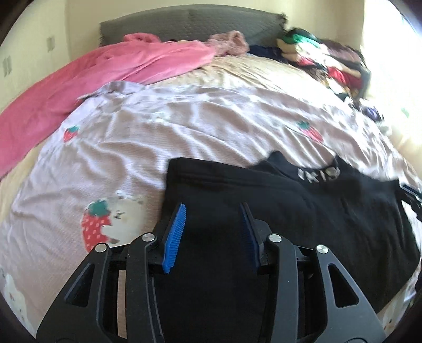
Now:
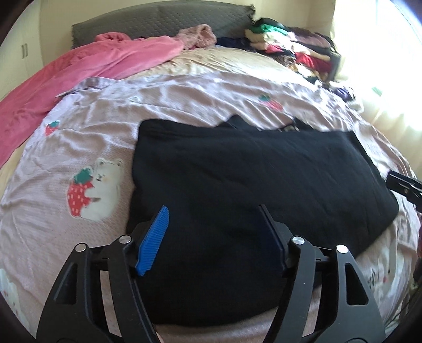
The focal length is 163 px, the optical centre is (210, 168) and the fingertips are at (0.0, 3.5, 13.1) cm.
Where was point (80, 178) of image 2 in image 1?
[96, 210]
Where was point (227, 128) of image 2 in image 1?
[267, 168]
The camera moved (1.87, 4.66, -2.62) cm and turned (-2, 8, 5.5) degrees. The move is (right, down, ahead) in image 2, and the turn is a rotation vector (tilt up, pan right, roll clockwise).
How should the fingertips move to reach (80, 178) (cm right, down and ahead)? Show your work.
Match in image 1: (96, 210)
Lens distortion: too large to triangulate
Depth by eye ≈ 16.6 cm
Right of the camera ≈ -17.5 cm
Down from the camera ≈ 1.4 cm
From the fingertips = (right, down, depth) - fingertips = (-17.5, 1.4, 16.6) - (0.0, 3.5, 13.1) = (-17.5, -2.1, 3.5) cm
Between the fingers? no
